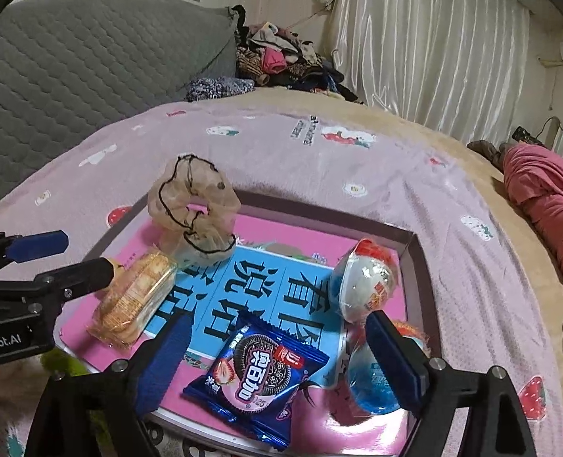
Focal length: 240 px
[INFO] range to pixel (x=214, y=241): 208 mm
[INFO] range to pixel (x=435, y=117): 1879 mm
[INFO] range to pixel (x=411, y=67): 1643 mm
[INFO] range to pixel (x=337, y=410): 125 mm
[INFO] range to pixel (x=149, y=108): 738 mm
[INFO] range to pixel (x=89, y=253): 172 mm
